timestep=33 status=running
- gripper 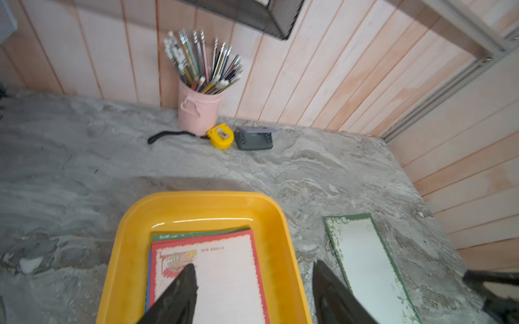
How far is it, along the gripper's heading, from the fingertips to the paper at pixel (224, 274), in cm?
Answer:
12.8 centimetres
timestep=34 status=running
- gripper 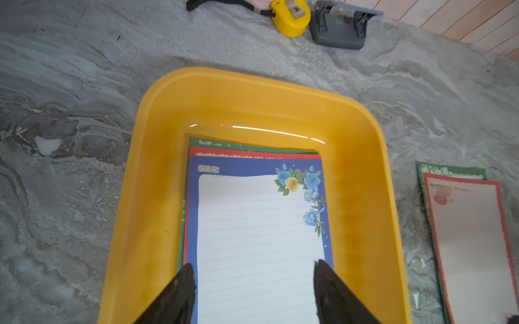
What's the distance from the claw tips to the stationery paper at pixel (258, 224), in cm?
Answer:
11.4 centimetres
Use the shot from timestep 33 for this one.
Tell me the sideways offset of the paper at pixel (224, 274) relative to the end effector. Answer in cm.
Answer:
5.0 centimetres left
